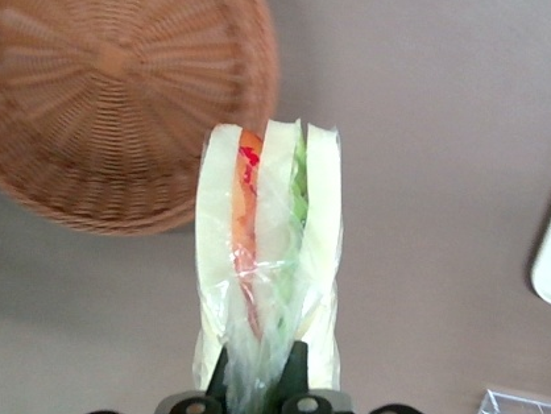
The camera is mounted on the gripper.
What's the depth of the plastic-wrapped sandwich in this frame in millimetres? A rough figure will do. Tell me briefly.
Somewhere near 143mm.
